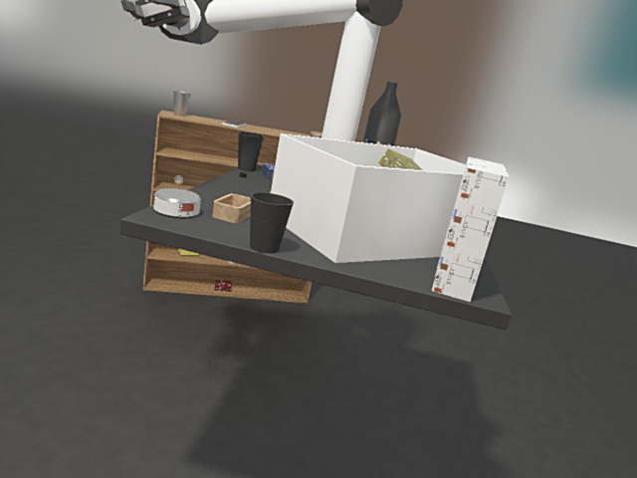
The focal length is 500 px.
The real-world distance between the can seen at column 176, row 203 and the cup seen at column 268, row 221 is approximately 20.5 cm.
Pixel column 259, row 314 sits 231.9 cm from the camera.
The range from the camera to the cup seen at column 268, row 221 is 81.9 cm.
Measured from the camera, the closer of the can seen at column 176, row 203 and the box seen at column 470, row 228 is the box.
